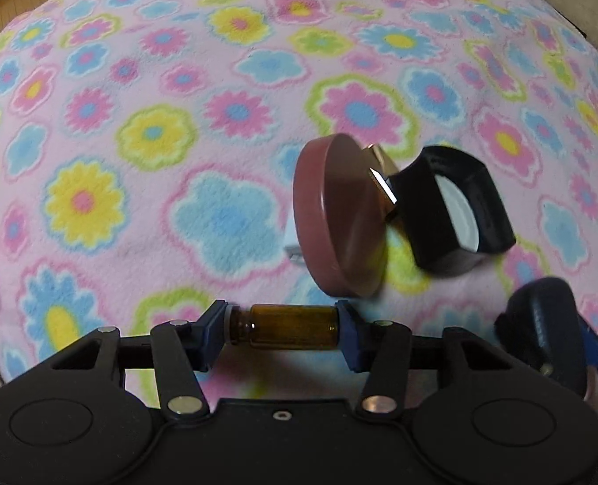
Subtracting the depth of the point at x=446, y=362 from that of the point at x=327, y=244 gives 1.4 inches.
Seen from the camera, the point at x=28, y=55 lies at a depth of 8.5 inches.
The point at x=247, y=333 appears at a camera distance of 5.3 inches.
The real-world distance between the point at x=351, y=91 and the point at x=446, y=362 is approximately 7.5 inches.
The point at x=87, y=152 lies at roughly 7.0 inches from the camera.
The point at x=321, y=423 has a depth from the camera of 2.3 inches.
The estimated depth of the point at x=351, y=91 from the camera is 8.3 inches.
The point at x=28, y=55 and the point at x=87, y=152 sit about 8.0 inches from each other.
